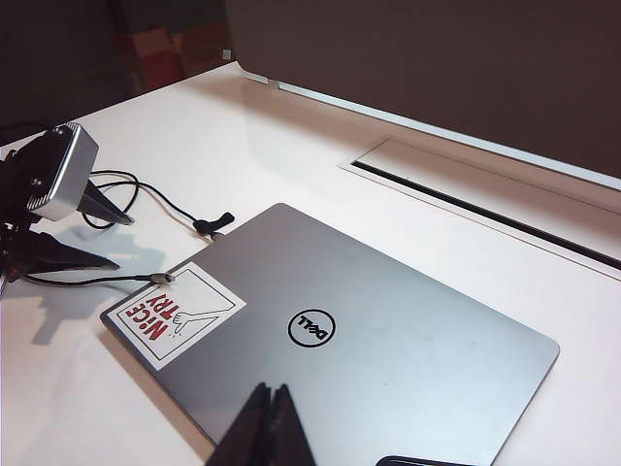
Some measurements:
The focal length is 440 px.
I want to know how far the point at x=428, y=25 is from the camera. The camera is 22.2 inches from the point at x=428, y=25.
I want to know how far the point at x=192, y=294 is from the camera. The camera is 16.2 inches from the point at x=192, y=294.
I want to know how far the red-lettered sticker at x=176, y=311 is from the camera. The camera is 15.6 inches from the red-lettered sticker at x=176, y=311.
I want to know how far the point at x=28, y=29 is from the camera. The camera is 91.4 inches from the point at x=28, y=29.
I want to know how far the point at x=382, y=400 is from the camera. The camera is 12.4 inches from the point at x=382, y=400.
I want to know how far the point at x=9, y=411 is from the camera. The camera is 13.8 inches from the point at x=9, y=411.
